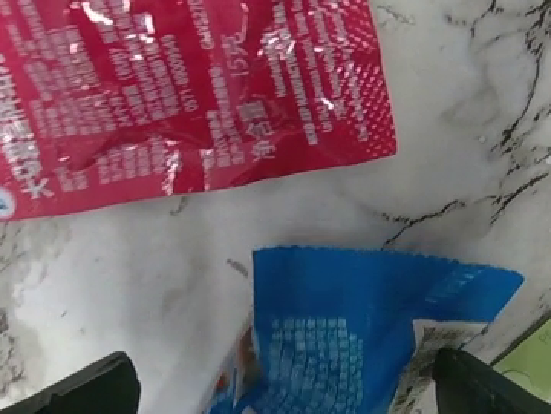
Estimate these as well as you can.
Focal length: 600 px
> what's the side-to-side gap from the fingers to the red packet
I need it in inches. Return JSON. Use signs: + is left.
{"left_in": 1.6}
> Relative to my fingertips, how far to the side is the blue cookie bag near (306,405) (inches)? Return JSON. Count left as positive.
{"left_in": -0.2}
